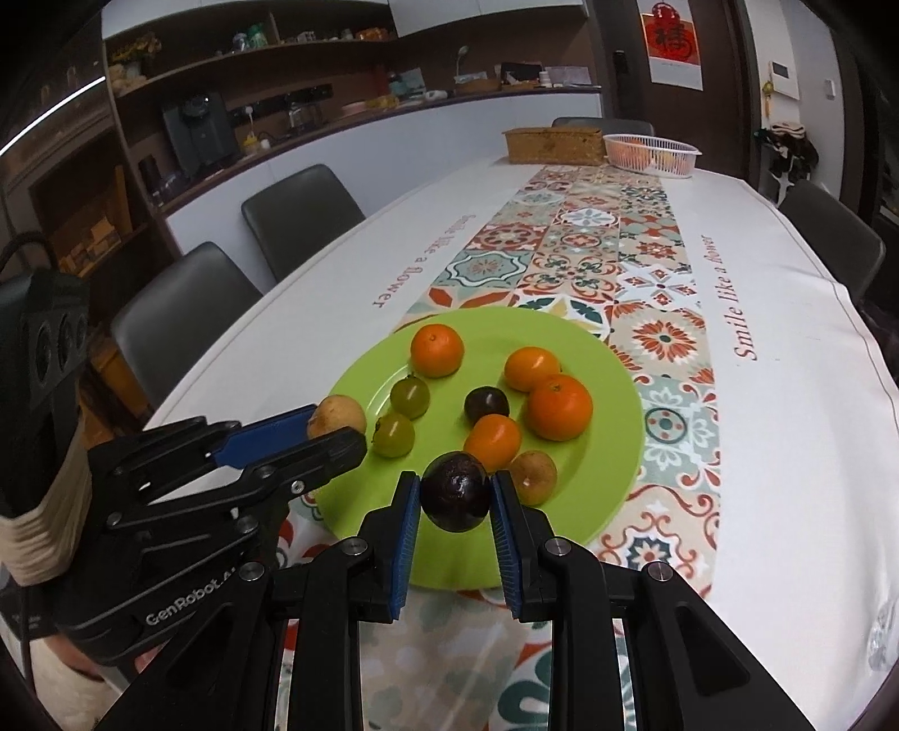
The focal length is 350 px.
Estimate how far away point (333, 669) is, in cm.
4.2
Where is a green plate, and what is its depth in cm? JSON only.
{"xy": [613, 506], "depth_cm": 15.3}
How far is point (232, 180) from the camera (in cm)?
72.6
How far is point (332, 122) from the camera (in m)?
1.27
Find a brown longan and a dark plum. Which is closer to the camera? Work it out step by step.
Brown longan: at (532, 475), depth ≈ 16.7 cm
Dark plum: at (455, 491), depth ≈ 11.0 cm
Depths: 11.0 < 16.7
Closer: dark plum
